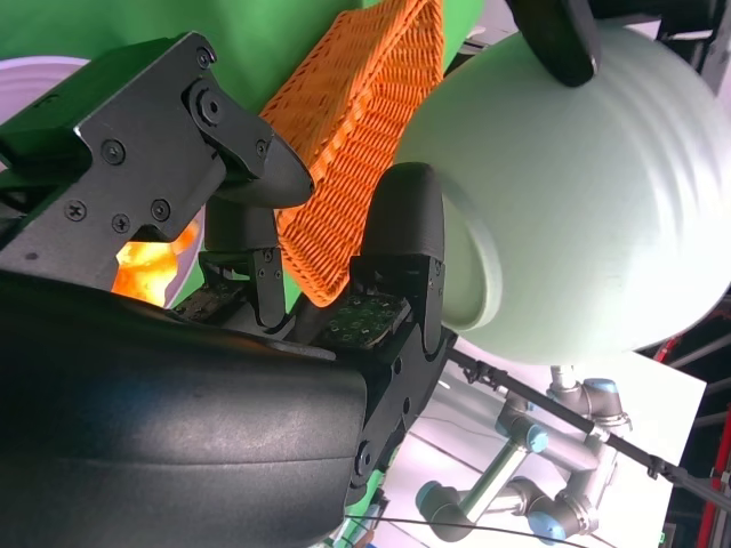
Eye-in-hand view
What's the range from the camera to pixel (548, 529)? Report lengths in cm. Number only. 137.4
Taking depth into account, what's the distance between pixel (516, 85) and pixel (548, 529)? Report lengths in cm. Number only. 154.3
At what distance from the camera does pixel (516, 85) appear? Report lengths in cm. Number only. 21.4
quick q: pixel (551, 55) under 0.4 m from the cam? Yes.
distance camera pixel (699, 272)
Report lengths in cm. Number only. 20.9
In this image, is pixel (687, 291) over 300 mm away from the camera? No.
